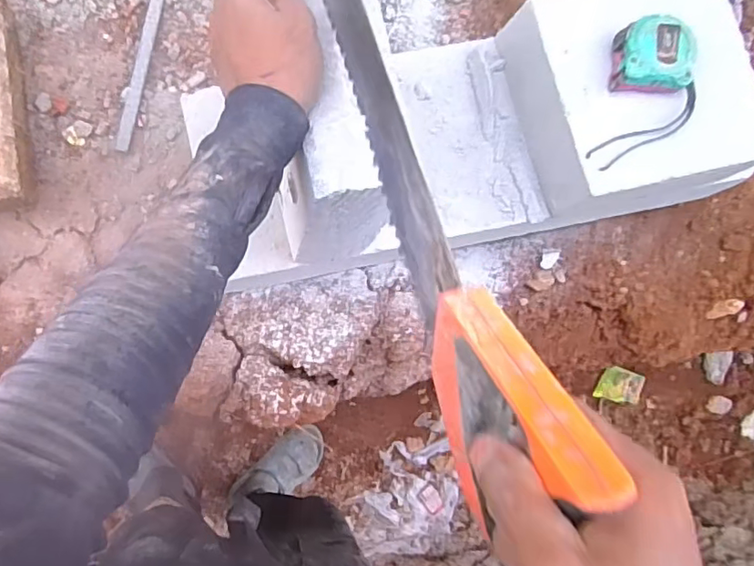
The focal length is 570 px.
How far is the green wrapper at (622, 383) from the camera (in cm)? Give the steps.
Edge pixels: (597, 380), (641, 394)
True size ≈ 11.6 cm
Size in pixels = √((641 - 597)² + (394 - 380)²) = 46 px
Depth = focal length × true size / size in pixels = 570 × 11.6 / 46 = 143.7 cm
